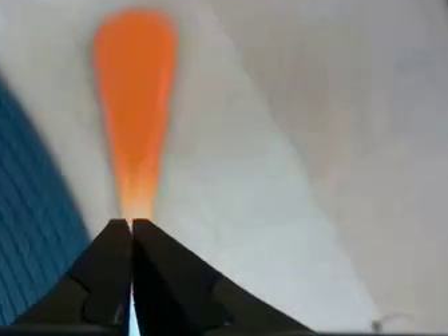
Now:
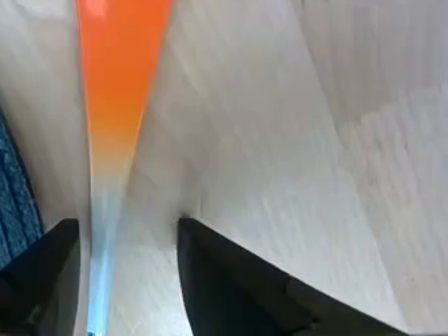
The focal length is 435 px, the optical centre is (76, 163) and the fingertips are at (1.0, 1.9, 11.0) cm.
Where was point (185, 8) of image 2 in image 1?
[178, 115]
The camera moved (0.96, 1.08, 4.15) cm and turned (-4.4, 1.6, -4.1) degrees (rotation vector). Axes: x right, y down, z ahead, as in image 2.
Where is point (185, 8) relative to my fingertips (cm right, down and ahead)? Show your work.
Match in image 1: (178, 115)
Lens distortion: small
With the camera's turn undone = (178, 115) rotated by (4.4, -1.6, 4.1) degrees = (171, 88)
Parallax in y = 88 - 8 = 80 px
Pixels from centre = 88 - 163 = -75 px
Depth = (focal length × move down - pixels from centre × move ahead) / parallax = (435 × 1.08 - (-75) × 4.15) / 80 = (469.8 - (-311.25)) / 80 = 781.05 / 80 = 9.8 cm
Right of the camera = (x - centre x) × depth / focal length = (185 - 76) × 9.8 / 435 = 2.5 cm
Down from the camera = (y - centre y) × depth / focal length = (8 - 163) × 9.8 / 435 = -3.5 cm
Offset = (right, down, depth) - fingertips = (2.5, -3.5, 9.8) - (1.0, 1.9, 11.0) = (1.5, -5.4, -1.2) cm
Between the fingers? no
